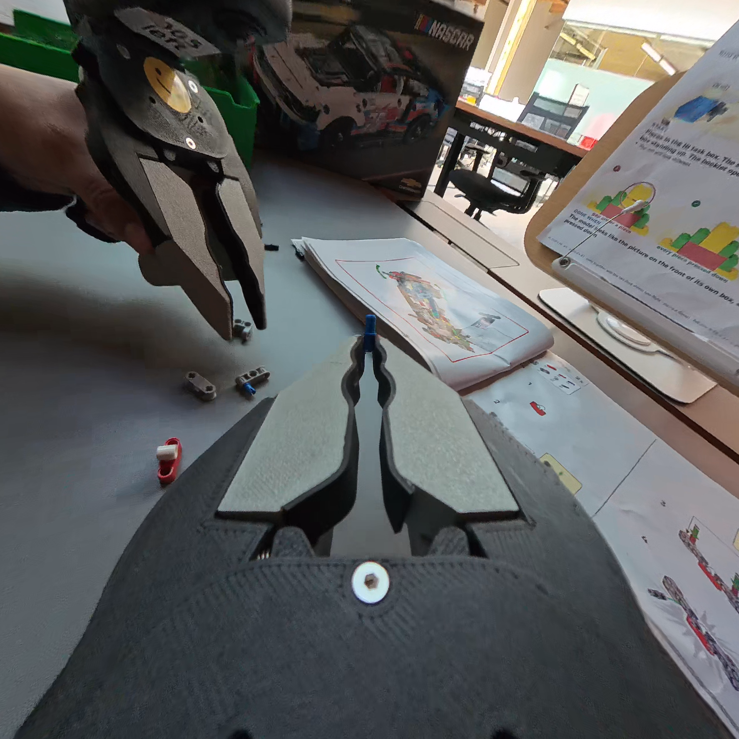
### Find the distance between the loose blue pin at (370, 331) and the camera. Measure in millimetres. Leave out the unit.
137

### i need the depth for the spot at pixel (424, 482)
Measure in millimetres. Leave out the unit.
70

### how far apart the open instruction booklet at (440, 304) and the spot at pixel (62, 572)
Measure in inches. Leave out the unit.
13.5

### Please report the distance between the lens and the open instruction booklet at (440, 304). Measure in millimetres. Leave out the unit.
350

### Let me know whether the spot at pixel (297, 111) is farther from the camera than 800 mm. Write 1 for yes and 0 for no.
0

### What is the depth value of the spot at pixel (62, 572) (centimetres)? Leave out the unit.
13.0

